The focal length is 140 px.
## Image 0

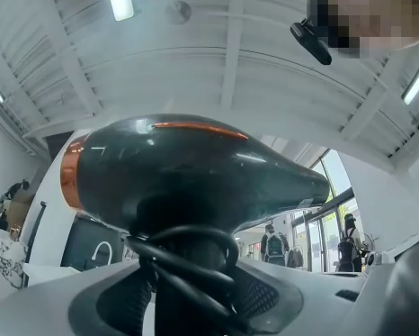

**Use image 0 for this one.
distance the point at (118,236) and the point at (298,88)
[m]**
2.59

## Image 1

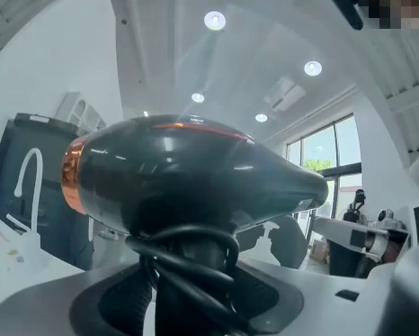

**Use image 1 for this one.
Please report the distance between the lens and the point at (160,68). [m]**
5.04

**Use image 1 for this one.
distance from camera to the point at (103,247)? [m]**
1.16

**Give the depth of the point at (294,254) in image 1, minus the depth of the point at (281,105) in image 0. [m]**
-1.04

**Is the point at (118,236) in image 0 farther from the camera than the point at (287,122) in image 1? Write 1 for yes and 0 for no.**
0

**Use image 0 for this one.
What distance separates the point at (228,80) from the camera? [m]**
1.32

